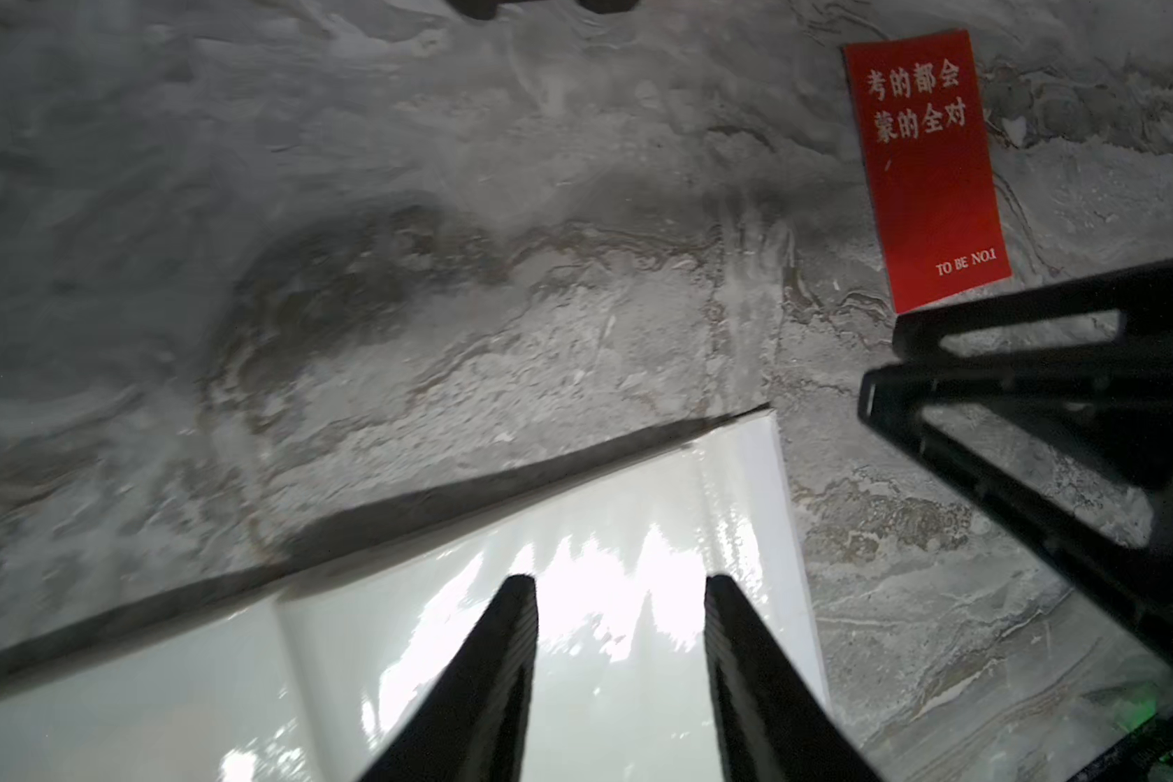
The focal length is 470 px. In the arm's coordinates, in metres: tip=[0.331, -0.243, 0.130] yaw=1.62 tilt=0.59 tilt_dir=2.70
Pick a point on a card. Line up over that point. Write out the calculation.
Card: pixel (911, 78)
Going straight down, the gripper lands at: (546, 479)
Offset right in the image ≈ 0.213 m
Offset up in the image ≈ 0.202 m
Image right, in the arm's axes = (cos(yaw), sin(yaw)) = (cos(1.62), sin(1.62)) = (-0.049, 0.999)
Image up, in the arm's axes = (-sin(yaw), cos(yaw)) = (-0.999, -0.049)
Move = offset right × image right + offset up × image up = 0.213 × (-0.049, 0.999) + 0.202 × (-0.999, -0.049) = (-0.212, 0.203) m
Goal = tip + move = (0.331, -0.243) + (-0.212, 0.203) = (0.119, -0.040) m
Length of the move = √((-0.212)² + 0.203²) = 0.294 m
Already lined up (within 0.02 m)? 0.294 ≥ 0.02, so no
